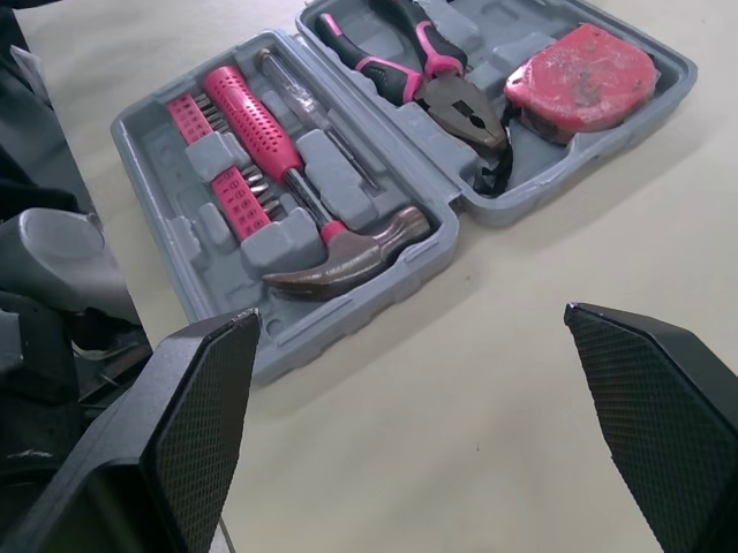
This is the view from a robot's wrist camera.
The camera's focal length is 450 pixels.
The depth offset of the spot at pixel [468, 417] relative to the spot at pixel [243, 401] is 0.080 m.
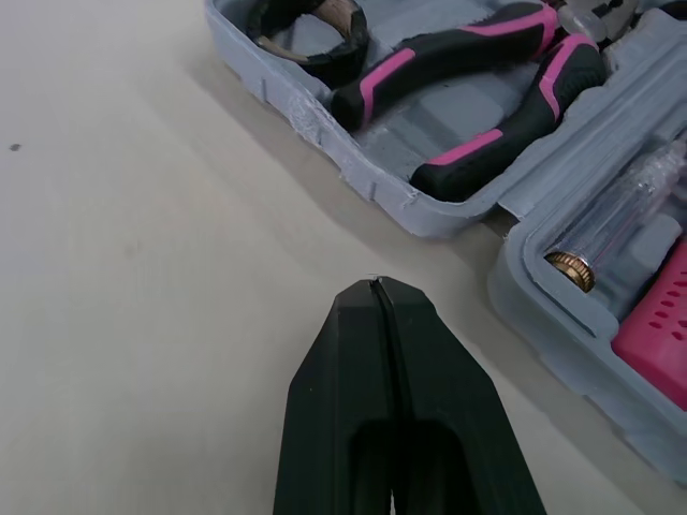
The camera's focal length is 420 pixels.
The depth offset of the spot at pixel [567, 131] relative to the spot at pixel [393, 327] is 0.060 m.
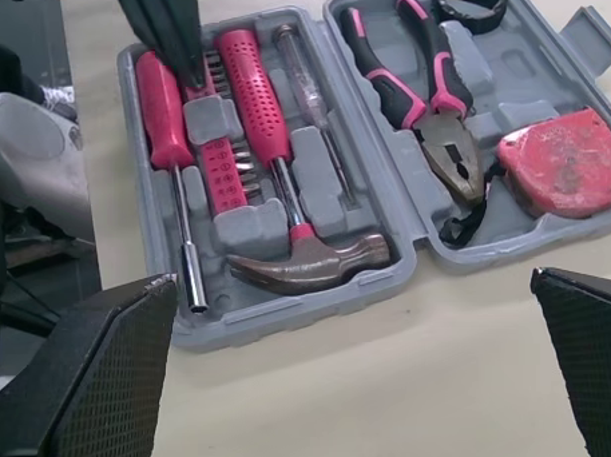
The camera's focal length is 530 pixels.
The depth offset of the spot at pixel [285, 190] relative to the spot at pixel [155, 394] is 0.179 m.
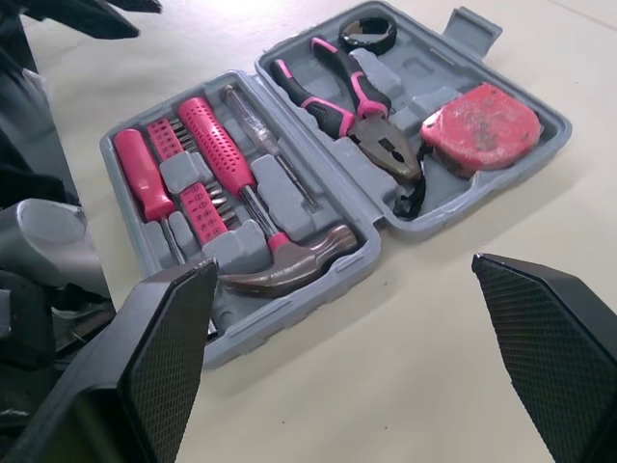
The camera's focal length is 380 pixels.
The depth offset of the spot at pixel [414, 34] relative to the spot at pixel [179, 365] is 0.211 m.
